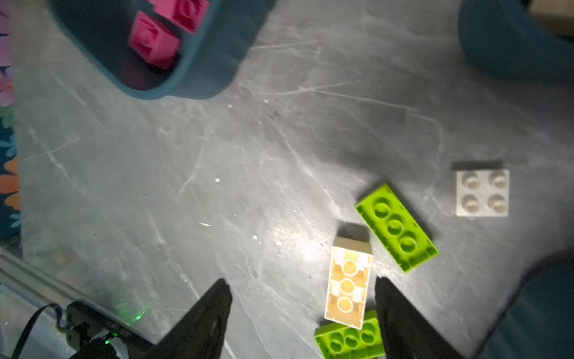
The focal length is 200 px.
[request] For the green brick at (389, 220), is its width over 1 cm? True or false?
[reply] True
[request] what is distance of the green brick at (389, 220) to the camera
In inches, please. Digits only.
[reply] 6.4
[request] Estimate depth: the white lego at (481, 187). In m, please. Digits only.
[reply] 0.144
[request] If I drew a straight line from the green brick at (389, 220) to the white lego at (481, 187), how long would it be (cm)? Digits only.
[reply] 6.5
